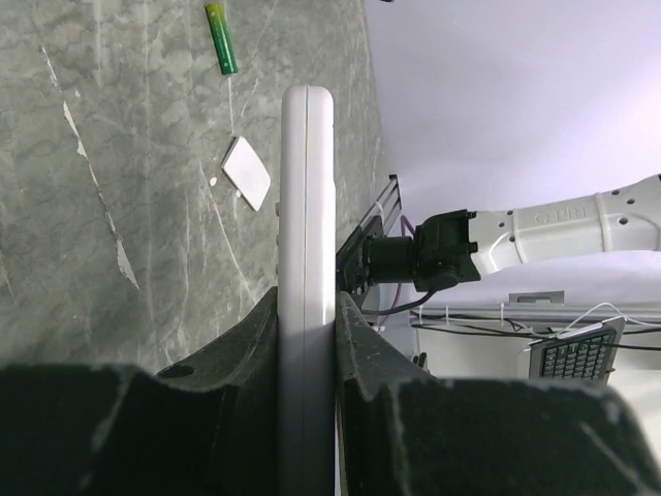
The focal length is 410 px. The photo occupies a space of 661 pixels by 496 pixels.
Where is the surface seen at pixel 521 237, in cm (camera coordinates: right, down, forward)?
(20.9, -1.5, 43.8)

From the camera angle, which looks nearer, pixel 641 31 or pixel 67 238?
pixel 67 238

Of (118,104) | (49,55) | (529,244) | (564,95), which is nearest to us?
(49,55)

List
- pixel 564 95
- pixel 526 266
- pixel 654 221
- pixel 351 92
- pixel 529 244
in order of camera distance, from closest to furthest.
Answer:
1. pixel 654 221
2. pixel 529 244
3. pixel 351 92
4. pixel 564 95
5. pixel 526 266

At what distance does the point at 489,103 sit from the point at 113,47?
2.096 ft

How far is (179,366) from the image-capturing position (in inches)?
3.00

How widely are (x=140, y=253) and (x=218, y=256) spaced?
64 millimetres

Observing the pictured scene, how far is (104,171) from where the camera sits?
0.188m

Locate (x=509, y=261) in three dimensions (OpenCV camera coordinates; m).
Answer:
(0.206, 0.013, 0.459)

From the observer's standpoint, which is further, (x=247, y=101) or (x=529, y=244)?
(x=529, y=244)

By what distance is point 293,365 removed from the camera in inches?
3.18

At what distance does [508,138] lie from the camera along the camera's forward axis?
0.701m

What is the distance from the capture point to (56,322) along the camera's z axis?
163 mm

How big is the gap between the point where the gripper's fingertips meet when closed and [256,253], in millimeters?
168

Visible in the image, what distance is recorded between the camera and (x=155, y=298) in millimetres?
214

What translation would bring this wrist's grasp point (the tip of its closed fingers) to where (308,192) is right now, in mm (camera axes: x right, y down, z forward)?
(0, -34, -34)

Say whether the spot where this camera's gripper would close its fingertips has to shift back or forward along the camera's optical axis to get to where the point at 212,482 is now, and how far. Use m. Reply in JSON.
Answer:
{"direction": "back", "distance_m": 0.109}

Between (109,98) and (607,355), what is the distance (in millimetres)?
863

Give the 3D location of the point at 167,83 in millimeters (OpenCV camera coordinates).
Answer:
(-92, -95, 228)

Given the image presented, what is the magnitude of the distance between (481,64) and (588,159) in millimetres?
242

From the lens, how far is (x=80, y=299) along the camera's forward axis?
174mm

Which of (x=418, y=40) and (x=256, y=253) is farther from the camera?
(x=418, y=40)

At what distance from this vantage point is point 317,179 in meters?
0.116

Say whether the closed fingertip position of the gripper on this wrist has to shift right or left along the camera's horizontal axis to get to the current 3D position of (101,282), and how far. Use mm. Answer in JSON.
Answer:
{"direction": "left", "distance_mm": 98}

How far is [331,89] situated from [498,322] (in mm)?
580

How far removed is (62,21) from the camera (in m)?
0.172

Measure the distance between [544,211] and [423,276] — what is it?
0.495 feet
